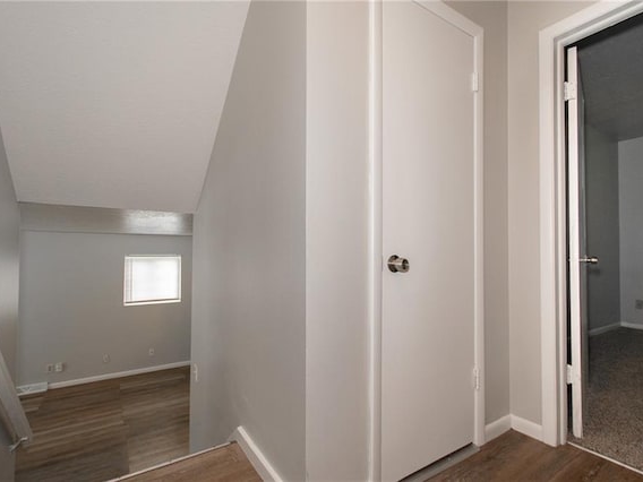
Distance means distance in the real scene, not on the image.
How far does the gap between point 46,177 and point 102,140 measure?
51 cm

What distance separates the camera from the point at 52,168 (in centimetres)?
229

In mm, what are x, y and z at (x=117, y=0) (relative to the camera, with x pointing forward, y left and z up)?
(1620, 934, 1104)

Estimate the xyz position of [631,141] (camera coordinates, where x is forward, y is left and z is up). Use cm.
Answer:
(474, -447, 143)

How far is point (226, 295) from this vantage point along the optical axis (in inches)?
84.6

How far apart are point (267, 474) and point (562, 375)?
1484 millimetres

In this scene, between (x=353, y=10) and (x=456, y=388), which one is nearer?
(x=353, y=10)

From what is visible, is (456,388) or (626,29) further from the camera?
(626,29)

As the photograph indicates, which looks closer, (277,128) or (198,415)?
(277,128)

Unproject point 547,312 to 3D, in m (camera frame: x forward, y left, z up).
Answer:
(1.68, -1.14, -0.36)

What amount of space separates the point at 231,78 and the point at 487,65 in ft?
4.68

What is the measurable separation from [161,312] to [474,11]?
23.3ft

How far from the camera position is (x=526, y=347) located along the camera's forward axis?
178 cm

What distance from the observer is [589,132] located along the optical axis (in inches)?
163

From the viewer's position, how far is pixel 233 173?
6.60ft

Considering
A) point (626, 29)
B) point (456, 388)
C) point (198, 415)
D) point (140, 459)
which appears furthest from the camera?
point (140, 459)

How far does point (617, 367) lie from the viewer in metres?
2.98

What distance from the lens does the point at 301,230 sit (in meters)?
1.22

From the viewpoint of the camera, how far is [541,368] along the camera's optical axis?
1.70 metres

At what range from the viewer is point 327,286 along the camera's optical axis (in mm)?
1235

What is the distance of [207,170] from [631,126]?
5173 millimetres

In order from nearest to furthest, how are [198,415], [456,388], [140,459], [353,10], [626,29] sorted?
[353,10]
[456,388]
[626,29]
[198,415]
[140,459]

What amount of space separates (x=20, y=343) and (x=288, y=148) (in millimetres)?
7110
